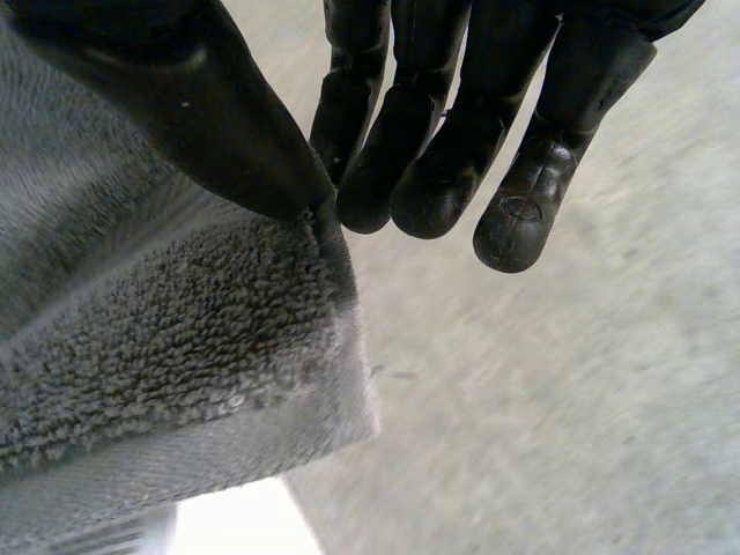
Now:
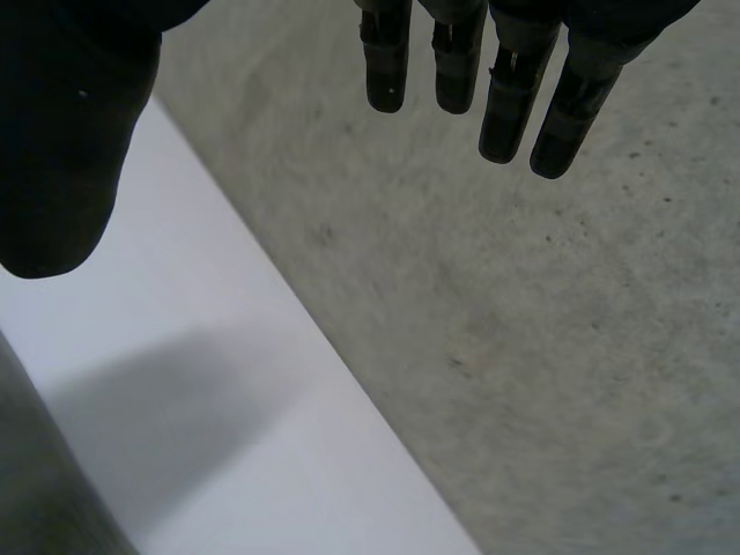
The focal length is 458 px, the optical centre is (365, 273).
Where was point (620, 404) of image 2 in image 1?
[450, 491]
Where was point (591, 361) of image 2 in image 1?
[433, 458]
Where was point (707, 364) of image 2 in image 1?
[507, 468]
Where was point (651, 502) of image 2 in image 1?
out of view
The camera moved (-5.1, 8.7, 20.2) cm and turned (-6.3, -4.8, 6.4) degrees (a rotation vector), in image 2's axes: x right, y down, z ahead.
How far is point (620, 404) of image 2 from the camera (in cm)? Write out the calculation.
Match in image 1: (450, 491)
Lens distortion: small
Without the rotation = (450, 491) rotated by (6.3, 4.8, -6.4) degrees = (506, 423)
Disparity in x = 506 - 620 = -114 px
Pixels from centre = 506 - 365 = 141 px
Depth = (focal length × move right - pixels from centre × move ahead) / disparity = (458 × (-5.1) - 141 × 20.2) / (-114) = (-2335.8 - 2848.2) / (-114) = -5184 / (-114) = 45.5 cm
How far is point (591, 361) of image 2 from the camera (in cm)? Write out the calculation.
Match in image 1: (433, 458)
Lens distortion: small
Without the rotation = (433, 458) rotated by (6.3, 4.8, -6.4) degrees = (487, 394)
Disparity in x = 487 - 591 = -104 px
Pixels from centre = 487 - 365 = 122 px
Depth = (focal length × move right - pixels from centre × move ahead) / disparity = (458 × (-5.1) - 122 × 20.2) / (-104) = (-2335.8 - 2464.4) / (-104) = -4800.2 / (-104) = 46.2 cm
